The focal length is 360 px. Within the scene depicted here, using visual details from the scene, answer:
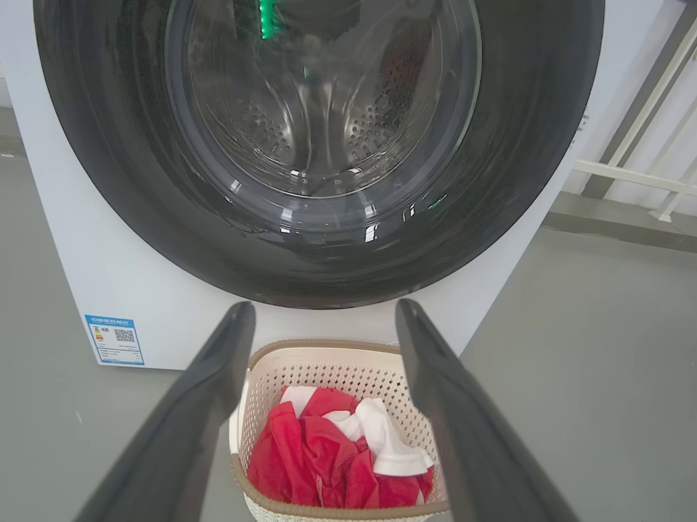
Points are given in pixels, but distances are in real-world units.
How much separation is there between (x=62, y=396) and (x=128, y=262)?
0.28 m

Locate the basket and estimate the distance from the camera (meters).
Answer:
[324,359], 0.537 meters

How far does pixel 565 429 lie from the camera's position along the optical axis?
64.8 cm

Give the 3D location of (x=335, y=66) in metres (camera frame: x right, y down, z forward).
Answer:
(-0.013, -0.193, 0.346)

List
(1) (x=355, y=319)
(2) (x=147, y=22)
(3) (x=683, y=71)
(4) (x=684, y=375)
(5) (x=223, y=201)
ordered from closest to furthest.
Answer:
(2) (x=147, y=22) → (5) (x=223, y=201) → (1) (x=355, y=319) → (4) (x=684, y=375) → (3) (x=683, y=71)

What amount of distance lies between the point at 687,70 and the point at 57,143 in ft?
5.49

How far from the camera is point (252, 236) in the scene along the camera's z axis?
0.39m

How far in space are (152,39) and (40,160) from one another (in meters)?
0.19

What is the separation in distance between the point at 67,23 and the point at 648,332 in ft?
4.05

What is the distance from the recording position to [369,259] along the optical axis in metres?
0.41

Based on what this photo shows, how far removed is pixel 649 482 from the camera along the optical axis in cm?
59.4

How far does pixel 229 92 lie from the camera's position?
35.4cm

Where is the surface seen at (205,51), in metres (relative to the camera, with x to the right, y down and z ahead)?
(-0.138, -0.203, 0.326)

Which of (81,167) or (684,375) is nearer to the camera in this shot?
(81,167)

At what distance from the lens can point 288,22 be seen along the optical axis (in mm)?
317

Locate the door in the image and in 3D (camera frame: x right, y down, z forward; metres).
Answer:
(324, 144), at (-0.028, -0.131, 0.397)

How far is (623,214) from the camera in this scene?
4.481 ft

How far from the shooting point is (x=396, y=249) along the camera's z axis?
410mm

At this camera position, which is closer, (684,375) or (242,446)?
(242,446)
